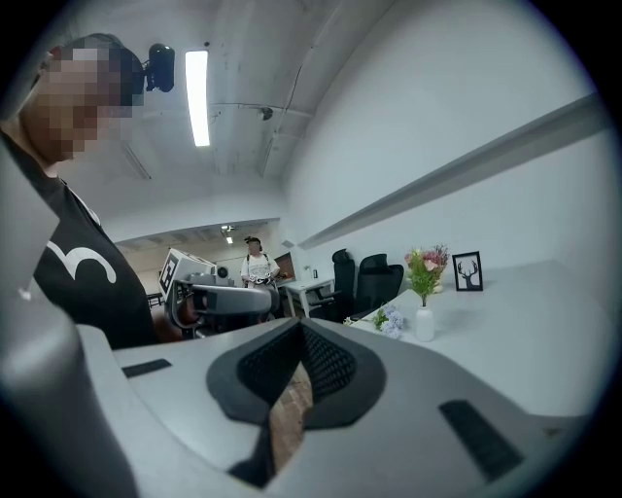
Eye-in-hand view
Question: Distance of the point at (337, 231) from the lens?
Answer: 1.97 m

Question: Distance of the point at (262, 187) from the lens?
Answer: 2.92 m

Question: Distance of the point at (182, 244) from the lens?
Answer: 4.36 m

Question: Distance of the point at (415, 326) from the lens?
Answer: 0.47 m

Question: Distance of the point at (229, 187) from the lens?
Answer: 2.62 m

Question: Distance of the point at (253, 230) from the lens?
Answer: 4.92 m

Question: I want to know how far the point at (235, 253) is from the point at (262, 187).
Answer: 3.15 m

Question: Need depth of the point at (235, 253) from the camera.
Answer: 5.15 m

